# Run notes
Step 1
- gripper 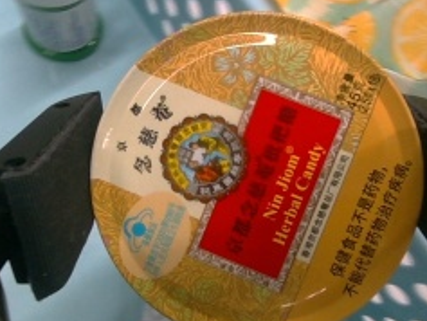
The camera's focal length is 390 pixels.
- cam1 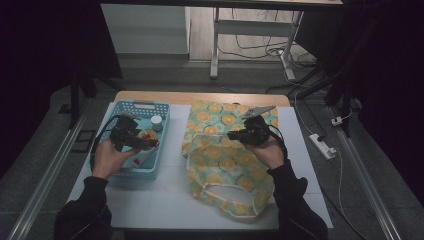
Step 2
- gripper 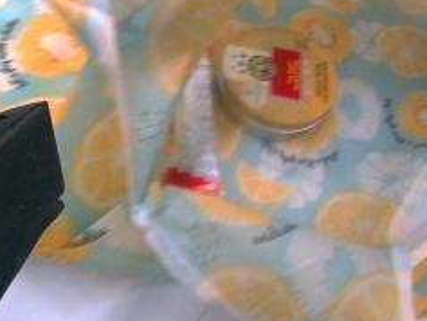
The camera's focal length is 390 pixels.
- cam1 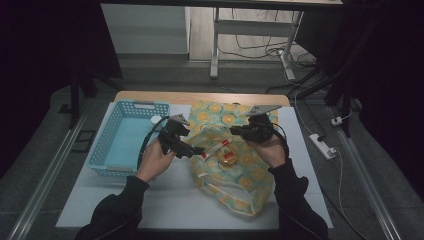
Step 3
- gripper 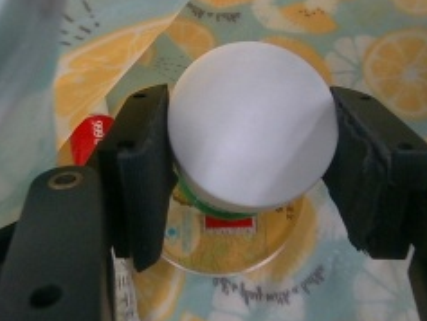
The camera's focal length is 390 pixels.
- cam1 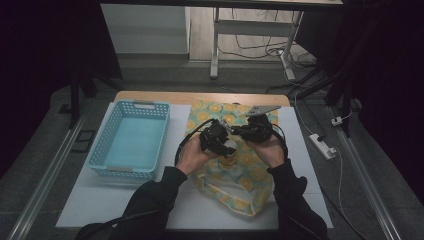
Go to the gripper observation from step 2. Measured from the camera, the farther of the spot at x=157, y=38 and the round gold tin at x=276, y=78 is the round gold tin at x=276, y=78.
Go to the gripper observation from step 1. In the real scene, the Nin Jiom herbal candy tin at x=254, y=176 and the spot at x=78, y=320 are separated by 13.1 centimetres, point to point.
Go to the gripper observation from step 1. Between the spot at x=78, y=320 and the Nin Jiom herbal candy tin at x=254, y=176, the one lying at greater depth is the spot at x=78, y=320.
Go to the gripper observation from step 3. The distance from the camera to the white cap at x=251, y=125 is 8.3 centimetres.
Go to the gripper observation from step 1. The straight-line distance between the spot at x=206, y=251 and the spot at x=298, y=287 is 1.9 centimetres.
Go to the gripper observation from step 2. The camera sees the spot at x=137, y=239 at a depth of 17.2 centimetres.
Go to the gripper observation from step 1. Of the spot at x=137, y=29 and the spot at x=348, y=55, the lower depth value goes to the spot at x=348, y=55.
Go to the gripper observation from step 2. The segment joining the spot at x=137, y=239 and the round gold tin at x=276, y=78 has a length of 11.9 centimetres.
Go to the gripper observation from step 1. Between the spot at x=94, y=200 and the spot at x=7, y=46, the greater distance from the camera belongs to the spot at x=7, y=46.
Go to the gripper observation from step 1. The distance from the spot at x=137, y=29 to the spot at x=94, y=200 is 15.6 centimetres.
